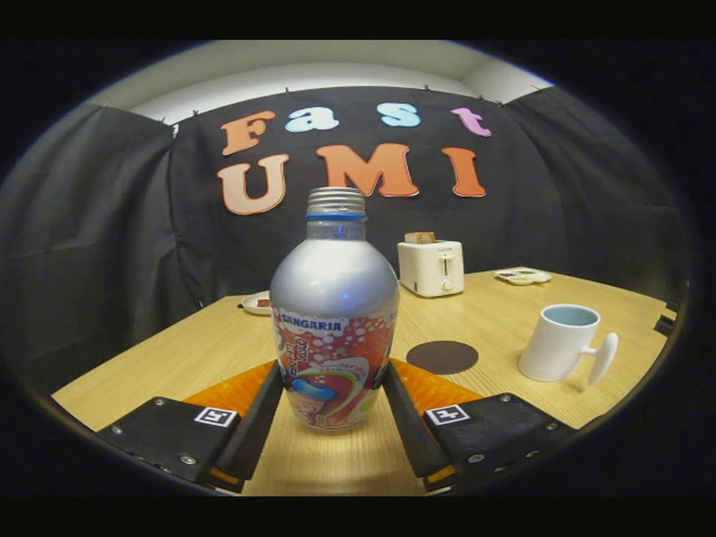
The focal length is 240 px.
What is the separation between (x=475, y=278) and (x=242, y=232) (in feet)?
2.512

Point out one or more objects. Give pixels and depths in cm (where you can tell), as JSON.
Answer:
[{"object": "round coaster", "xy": [442, 357], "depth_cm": 26.2}, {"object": "bottle", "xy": [334, 312], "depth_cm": 9.5}, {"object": "tabletop", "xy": [200, 350]}]

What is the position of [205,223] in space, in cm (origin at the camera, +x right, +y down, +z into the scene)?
(-55.2, -19.9, 75.7)

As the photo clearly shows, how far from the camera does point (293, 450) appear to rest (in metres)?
0.128

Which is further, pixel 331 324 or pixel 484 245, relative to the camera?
pixel 484 245

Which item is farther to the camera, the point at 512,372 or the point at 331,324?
the point at 512,372

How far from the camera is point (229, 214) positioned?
0.750 m

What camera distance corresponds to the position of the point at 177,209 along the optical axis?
29.04 inches

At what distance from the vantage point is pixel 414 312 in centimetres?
43.9

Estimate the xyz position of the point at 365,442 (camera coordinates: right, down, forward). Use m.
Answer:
(0.012, 0.148, 0.138)

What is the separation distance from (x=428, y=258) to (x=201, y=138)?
0.960 metres

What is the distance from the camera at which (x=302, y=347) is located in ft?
0.333

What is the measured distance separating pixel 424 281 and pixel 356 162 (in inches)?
19.17

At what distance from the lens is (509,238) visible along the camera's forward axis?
2.498 feet

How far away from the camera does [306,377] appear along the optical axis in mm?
107

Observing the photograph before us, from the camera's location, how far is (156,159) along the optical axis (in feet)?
2.054

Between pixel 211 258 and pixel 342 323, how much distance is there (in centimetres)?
87.9
